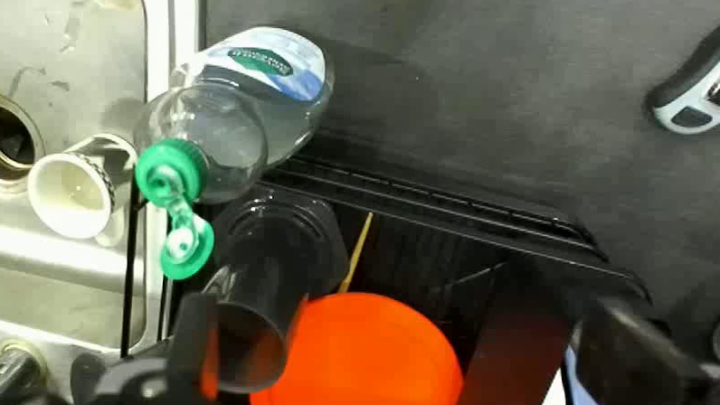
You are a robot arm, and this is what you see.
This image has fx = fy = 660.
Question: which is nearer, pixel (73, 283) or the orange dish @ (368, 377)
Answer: orange dish @ (368, 377)

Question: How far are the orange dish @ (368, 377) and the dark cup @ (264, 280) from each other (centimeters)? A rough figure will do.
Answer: 13

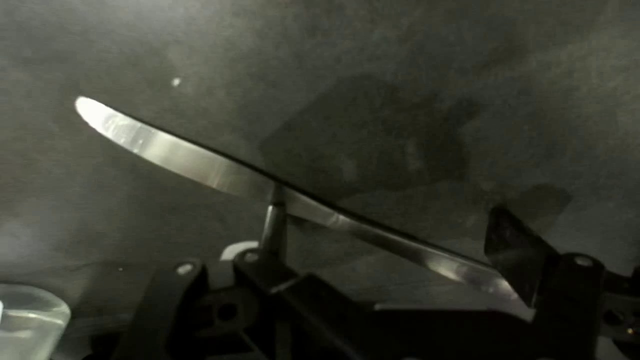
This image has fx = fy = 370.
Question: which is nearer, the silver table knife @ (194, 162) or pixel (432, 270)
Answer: silver table knife @ (194, 162)

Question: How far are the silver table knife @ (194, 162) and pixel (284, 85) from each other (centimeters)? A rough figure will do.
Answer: 5

